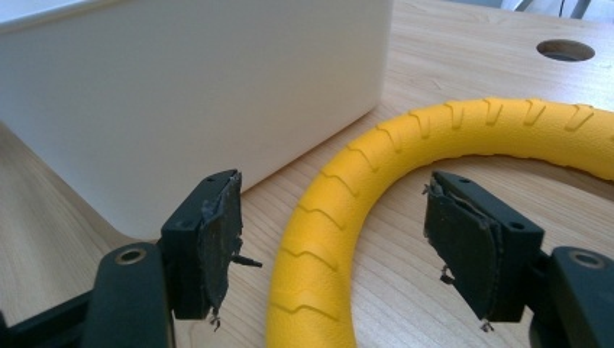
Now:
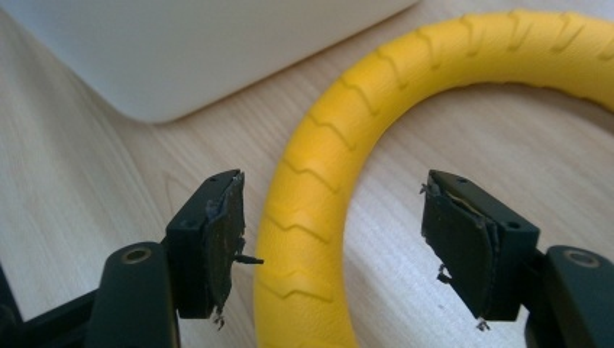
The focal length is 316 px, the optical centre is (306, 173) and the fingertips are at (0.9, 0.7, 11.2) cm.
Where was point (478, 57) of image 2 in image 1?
[461, 130]
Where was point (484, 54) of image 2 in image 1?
[466, 128]
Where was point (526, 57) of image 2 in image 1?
[503, 130]
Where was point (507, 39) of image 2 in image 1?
[484, 117]
